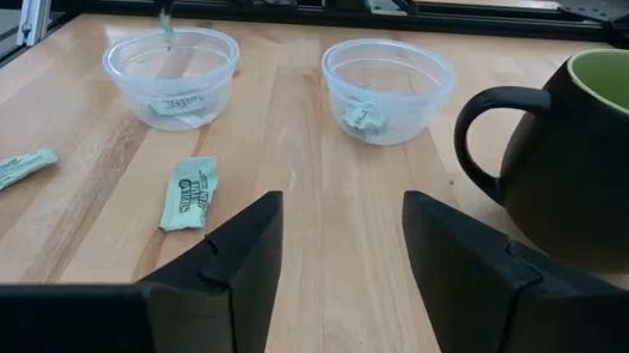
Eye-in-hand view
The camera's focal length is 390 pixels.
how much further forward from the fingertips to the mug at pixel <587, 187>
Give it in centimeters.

6.8 cm

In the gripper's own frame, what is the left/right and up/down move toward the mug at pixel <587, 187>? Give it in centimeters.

right: 12.5 cm / down: 3.0 cm

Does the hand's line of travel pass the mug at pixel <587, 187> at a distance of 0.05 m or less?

no

